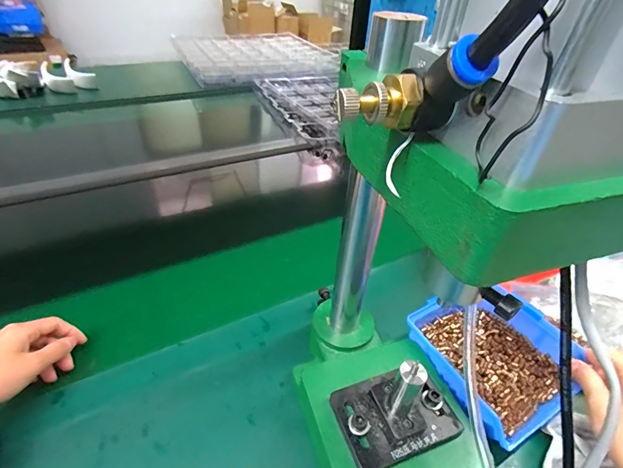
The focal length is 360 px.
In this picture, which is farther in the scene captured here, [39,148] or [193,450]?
[39,148]

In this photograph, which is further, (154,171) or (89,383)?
(154,171)

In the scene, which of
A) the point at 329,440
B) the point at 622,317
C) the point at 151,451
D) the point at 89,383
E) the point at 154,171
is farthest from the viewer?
the point at 154,171

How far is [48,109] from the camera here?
955mm

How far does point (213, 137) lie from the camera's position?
1367 millimetres

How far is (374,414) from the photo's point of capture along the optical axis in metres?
0.296

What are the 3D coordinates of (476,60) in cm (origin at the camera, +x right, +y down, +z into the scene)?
(4.7, -4.9, 10.2)

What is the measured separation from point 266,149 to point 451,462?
703 millimetres

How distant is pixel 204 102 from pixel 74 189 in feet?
2.336

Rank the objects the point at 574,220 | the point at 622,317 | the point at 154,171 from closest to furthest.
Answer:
the point at 574,220
the point at 622,317
the point at 154,171

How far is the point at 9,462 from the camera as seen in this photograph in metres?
0.292

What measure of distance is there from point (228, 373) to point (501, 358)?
289 millimetres

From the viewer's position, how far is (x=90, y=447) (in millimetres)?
310

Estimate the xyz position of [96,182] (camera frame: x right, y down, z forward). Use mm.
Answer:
(-399, -95, 661)

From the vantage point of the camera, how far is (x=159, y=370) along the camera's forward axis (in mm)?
364

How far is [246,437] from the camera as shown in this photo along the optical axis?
327 mm

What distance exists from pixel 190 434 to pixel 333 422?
136 mm

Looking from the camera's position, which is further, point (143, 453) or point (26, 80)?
point (26, 80)

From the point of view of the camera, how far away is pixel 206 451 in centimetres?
31.8

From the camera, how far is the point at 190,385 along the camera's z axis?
0.354 meters

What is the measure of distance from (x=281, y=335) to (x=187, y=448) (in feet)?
0.453

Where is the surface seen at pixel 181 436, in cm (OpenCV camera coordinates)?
(-11.9, 18.5, 32.5)

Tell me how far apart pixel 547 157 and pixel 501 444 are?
289 mm
